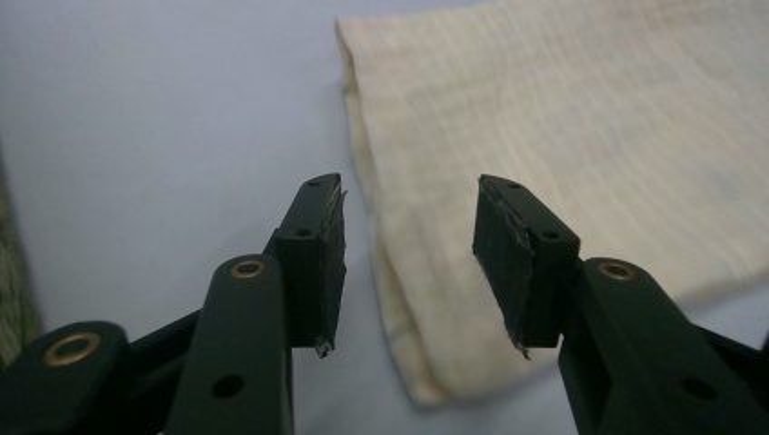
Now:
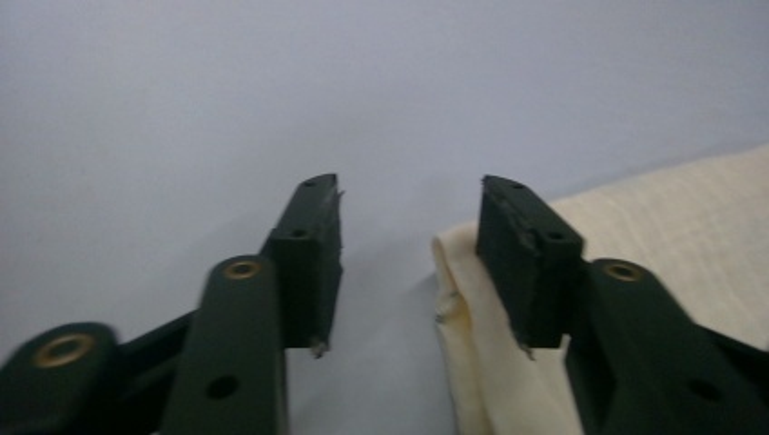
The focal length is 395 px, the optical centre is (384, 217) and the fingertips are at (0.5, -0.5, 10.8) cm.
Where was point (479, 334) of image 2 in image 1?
[361, 72]
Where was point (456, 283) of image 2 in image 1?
[345, 41]
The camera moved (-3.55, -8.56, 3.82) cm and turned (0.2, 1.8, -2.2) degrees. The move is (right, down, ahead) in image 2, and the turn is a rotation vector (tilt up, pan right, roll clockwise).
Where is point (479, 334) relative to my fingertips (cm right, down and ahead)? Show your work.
In image 1: (361, 72)
Lens distortion: small
With the camera's turn undone = (361, 72) rotated by (-0.2, -1.8, 2.2) degrees = (354, 72)
Disparity in y = 72 - 334 = -262 px
Pixels from centre = 72 - 217 = -145 px
Depth = (focal length * move down - pixels from centre * move ahead) / disparity = (395 * (-8.56) - (-145) * 3.82) / (-262) = (-3381.2 - (-553.9)) / (-262) = -2827.3 / (-262) = 10.8 cm
Right of the camera = (x - centre x) * depth / focal length = (479 - 384) * 10.8 / 395 = 2.6 cm
Down from the camera = (y - centre y) * depth / focal length = (334 - 217) * 10.8 / 395 = 3.2 cm
From the fingertips = (right, down, depth) - fingertips = (2.6, 3.2, 10.8) - (0.5, -0.5, 10.8) = (2.1, 3.7, 0.0) cm
Would closing now pinch that exact spot? no
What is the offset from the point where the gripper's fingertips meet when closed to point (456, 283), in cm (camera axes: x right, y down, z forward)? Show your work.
In image 1: (345, 41)
Lens distortion: small
With the camera's turn undone = (345, 41) rotated by (-0.2, -1.8, 2.2) degrees = (339, 40)
Disparity in y = 40 - 283 = -243 px
Pixels from centre = 40 - 217 = -177 px
Depth = (focal length * move down - pixels from centre * move ahead) / disparity = (395 * (-8.56) - (-177) * 3.82) / (-243) = (-3381.2 - (-676.14)) / (-243) = -2705.06 / (-243) = 11.1 cm
Right of the camera = (x - centre x) * depth / focal length = (456 - 384) * 11.1 / 395 = 2.0 cm
Down from the camera = (y - centre y) * depth / focal length = (283 - 217) * 11.1 / 395 = 1.9 cm
From the fingertips = (right, down, depth) - fingertips = (2.0, 1.9, 11.1) - (0.5, -0.5, 10.8) = (1.5, 2.4, 0.3) cm
Would closing now pinch that exact spot? no
